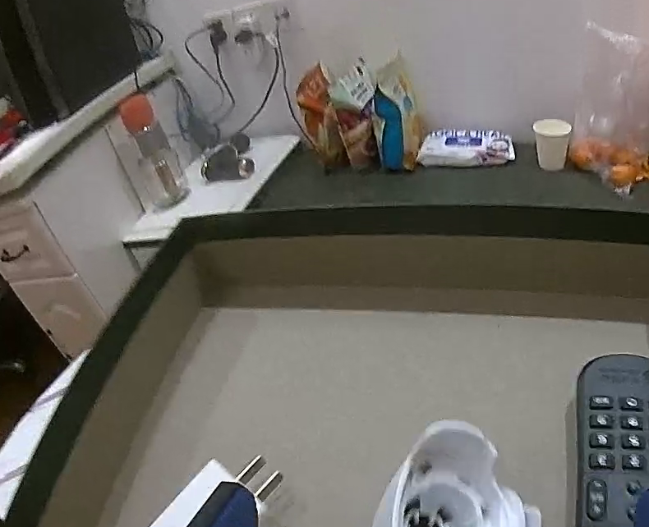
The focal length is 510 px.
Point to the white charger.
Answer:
(191, 501)

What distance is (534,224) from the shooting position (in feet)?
0.757

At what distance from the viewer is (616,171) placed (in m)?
0.834

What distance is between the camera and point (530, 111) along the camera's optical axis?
978 millimetres

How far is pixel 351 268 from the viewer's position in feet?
0.916

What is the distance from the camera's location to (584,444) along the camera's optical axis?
165 millimetres

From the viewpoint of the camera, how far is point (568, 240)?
227 mm

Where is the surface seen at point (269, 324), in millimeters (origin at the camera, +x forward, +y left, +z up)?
(291, 32, -34)

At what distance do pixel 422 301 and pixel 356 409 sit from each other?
72 mm

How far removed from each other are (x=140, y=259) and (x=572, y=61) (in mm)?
1001

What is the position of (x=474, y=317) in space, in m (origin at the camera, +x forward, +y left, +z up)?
(0.254, -0.077, -0.027)

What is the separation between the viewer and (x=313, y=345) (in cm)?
26.9

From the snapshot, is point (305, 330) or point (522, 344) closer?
point (522, 344)

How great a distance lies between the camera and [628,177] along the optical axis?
0.826 meters

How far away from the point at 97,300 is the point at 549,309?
3.271 feet

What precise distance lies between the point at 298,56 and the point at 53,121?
0.564 metres

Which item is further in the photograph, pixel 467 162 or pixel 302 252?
pixel 467 162

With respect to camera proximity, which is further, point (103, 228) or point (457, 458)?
point (103, 228)
